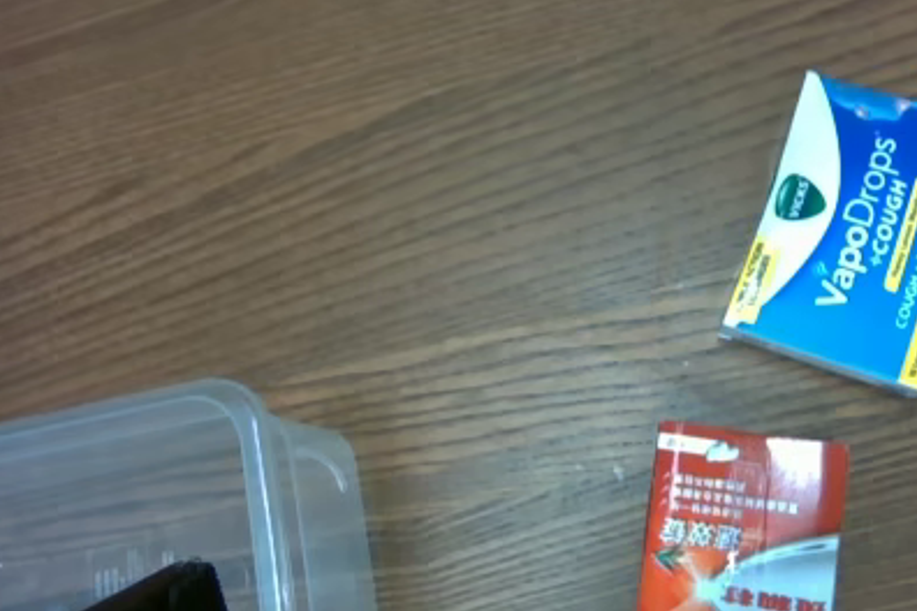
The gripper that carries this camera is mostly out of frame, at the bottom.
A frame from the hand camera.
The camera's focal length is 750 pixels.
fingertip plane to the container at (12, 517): 8.1 inches
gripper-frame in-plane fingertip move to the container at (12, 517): Left 10.3 inches / down 6.0 inches
